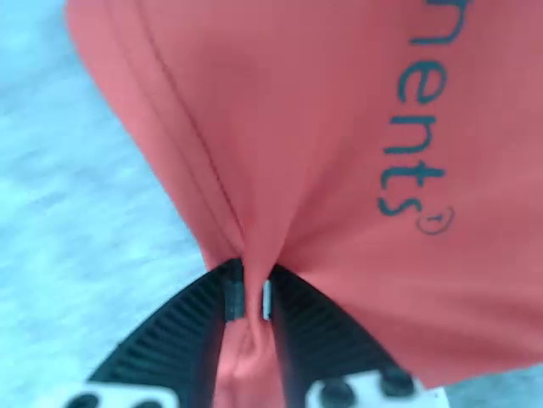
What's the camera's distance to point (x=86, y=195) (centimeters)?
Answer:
14.5 cm
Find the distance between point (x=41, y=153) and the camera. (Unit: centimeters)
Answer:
13.6 cm
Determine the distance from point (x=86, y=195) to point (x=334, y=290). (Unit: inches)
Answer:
4.0 in
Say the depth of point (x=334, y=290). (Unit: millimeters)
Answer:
152 mm
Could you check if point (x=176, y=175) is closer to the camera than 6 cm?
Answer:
No
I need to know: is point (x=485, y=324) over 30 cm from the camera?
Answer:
No
